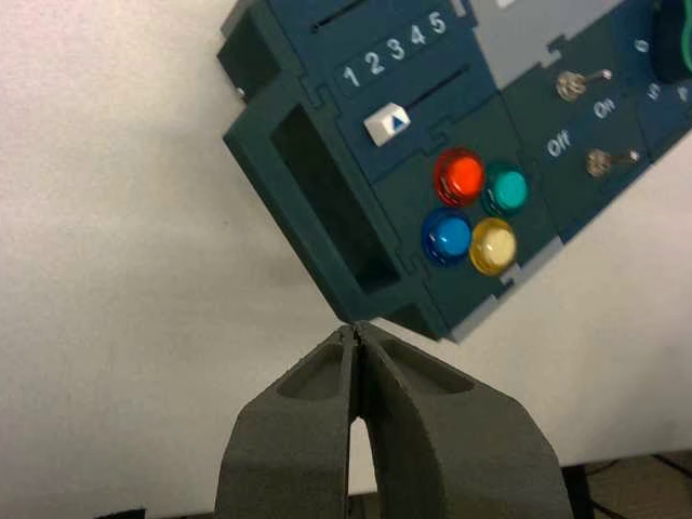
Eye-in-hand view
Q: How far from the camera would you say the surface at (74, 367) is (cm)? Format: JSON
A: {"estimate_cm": 26.7}
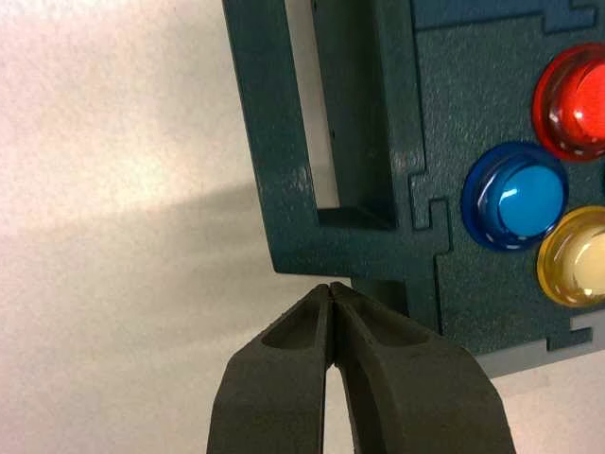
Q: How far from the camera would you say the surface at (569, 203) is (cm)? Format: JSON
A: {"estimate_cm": 12.7}
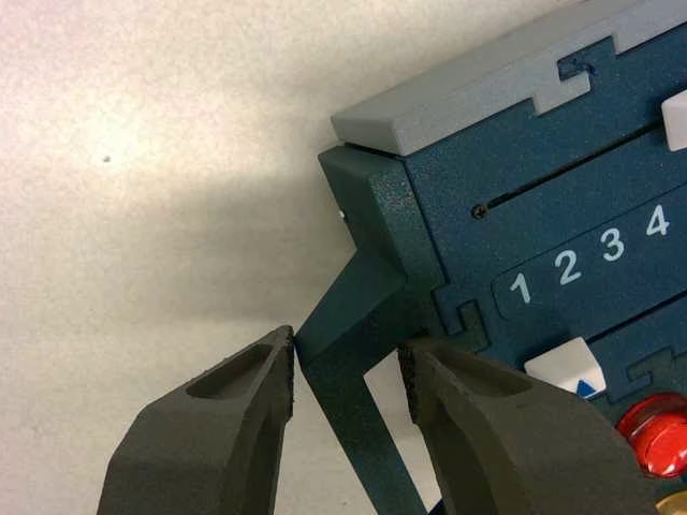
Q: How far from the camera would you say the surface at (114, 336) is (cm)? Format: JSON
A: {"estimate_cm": 19.4}
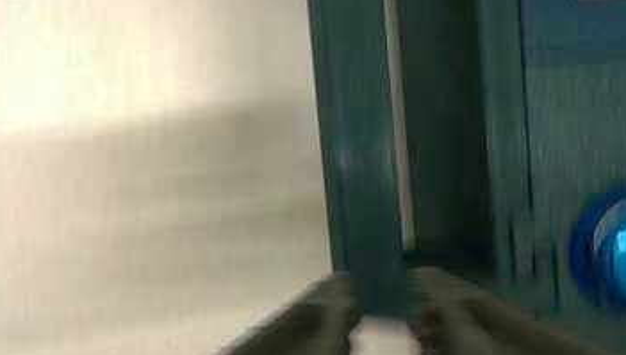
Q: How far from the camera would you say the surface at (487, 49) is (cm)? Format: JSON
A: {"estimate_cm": 18.2}
